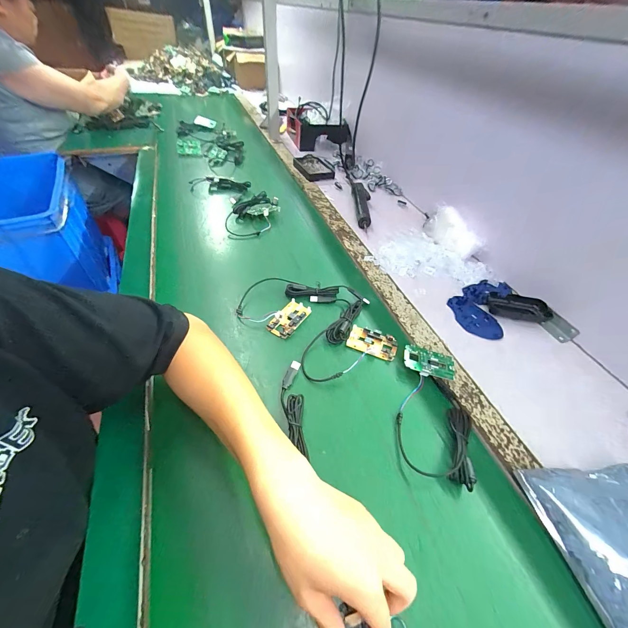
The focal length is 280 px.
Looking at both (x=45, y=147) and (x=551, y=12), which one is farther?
(x=45, y=147)

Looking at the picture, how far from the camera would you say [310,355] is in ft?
1.51

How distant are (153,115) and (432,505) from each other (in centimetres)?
180.5

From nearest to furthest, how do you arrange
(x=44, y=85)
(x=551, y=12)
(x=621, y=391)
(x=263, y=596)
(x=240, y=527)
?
(x=263, y=596) < (x=240, y=527) < (x=621, y=391) < (x=551, y=12) < (x=44, y=85)

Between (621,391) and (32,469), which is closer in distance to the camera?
(32,469)

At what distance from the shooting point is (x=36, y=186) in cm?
107.6

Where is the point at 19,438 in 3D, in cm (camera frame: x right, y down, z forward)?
(-21.4, 9.0, 20.4)

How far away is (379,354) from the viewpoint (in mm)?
457

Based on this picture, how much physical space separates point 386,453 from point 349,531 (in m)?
0.15

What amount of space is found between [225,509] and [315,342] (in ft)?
0.82

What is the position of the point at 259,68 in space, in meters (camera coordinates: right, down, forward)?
(-0.364, -1.646, 1.882)

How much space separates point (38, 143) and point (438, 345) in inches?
61.81

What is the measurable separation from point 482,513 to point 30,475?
436 millimetres

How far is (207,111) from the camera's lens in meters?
1.83

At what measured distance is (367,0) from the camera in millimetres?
1048

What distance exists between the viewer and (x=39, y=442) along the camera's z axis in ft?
0.73

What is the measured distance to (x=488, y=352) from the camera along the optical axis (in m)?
0.50

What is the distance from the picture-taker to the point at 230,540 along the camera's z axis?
0.30m

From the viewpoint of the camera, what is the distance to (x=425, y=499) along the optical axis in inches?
13.02

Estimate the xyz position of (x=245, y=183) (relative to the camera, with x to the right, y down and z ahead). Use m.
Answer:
(-0.207, -0.396, 0.850)

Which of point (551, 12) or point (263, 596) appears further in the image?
point (551, 12)

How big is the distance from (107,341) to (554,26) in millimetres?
948

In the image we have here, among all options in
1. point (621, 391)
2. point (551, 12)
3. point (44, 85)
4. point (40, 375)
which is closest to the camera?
point (40, 375)
